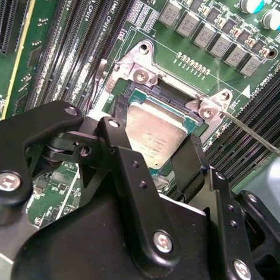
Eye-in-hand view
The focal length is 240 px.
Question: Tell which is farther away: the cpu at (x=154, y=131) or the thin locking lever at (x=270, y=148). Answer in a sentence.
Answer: The cpu sits farther back.

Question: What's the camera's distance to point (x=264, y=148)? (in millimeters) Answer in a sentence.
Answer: It's about 162 mm away.

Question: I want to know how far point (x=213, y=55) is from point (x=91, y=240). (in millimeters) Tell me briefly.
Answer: roughly 113 mm

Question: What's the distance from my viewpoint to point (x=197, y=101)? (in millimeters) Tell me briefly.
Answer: About 143 mm.

